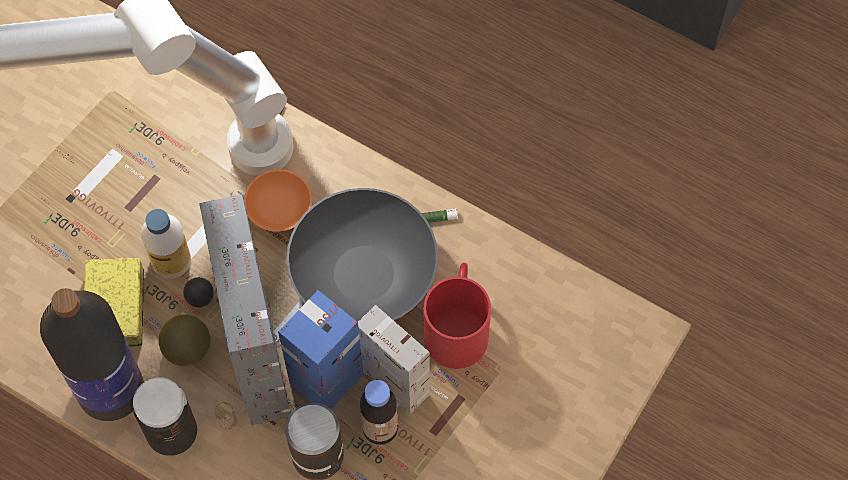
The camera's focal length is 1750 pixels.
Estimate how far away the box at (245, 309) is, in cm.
201.6
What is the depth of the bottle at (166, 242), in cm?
223.1
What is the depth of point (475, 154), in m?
3.356
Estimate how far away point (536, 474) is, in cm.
222.3
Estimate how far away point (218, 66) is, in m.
2.114
